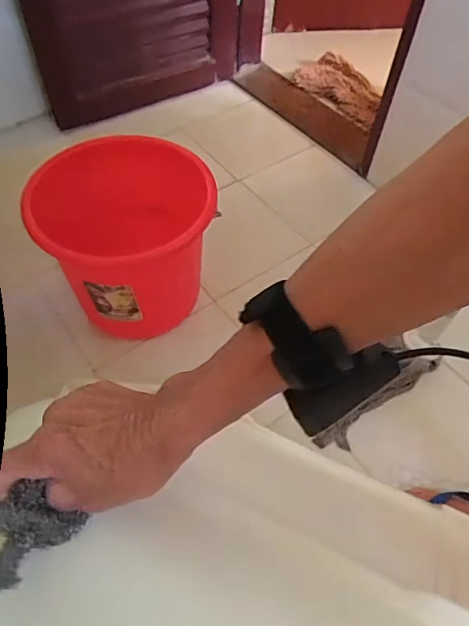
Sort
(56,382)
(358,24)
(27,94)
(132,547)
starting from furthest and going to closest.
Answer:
(358,24)
(27,94)
(56,382)
(132,547)

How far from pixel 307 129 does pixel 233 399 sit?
1.329 metres

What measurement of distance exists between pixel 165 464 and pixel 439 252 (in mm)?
183

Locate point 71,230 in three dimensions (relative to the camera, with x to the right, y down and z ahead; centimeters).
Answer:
(-28.8, -14.6, 81.1)

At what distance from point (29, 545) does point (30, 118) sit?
1280 millimetres

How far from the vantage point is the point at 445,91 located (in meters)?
1.005

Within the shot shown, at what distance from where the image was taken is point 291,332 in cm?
25.1

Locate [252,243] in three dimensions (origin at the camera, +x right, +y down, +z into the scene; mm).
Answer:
(46, -173, 1141)

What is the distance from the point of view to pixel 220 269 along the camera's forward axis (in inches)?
41.79

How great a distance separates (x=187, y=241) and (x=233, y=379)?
526 mm

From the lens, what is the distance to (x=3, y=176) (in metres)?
1.148

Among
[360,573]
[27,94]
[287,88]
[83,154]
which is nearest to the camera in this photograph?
[360,573]

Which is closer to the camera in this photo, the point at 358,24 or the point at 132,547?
the point at 132,547

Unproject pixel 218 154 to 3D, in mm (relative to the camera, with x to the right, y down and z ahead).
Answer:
(-45, -443, 1285)

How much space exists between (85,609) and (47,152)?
119.8cm

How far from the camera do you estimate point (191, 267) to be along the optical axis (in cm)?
79.7

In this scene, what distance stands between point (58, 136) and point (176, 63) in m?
0.400

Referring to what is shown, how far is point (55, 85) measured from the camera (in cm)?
122.7

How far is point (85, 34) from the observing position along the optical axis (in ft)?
3.793

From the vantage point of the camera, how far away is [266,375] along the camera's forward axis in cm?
24.2

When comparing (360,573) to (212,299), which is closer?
(360,573)

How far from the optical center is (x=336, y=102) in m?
1.467

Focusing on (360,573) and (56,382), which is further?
(56,382)
